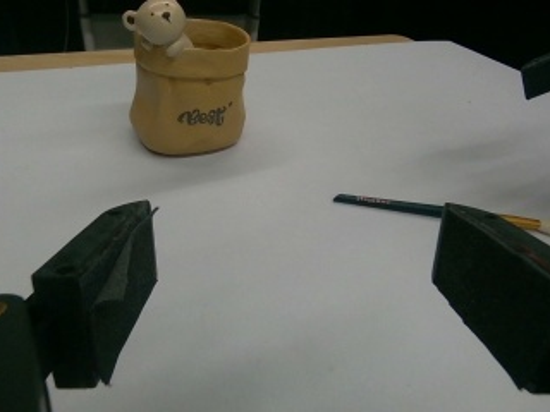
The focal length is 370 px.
Seen from the camera, the point at [497, 330] lies at a depth of 7.9 cm.
The camera is separated from the point at [336, 119] by 35.6 cm.
The estimated depth of the point at [47, 206] from the camera is 20.9 cm.
Measured from the camera, the closer of the point at [403, 30] and the point at [169, 292] is the point at [169, 292].
From where the picture was taken, the point at [294, 375] is about 15.8 cm away.
The point at [403, 30] lies at a distance from the point at [336, 119] of about 108.6 cm.
In this image, the depth of the point at [322, 24] is roughly 185.1 cm.
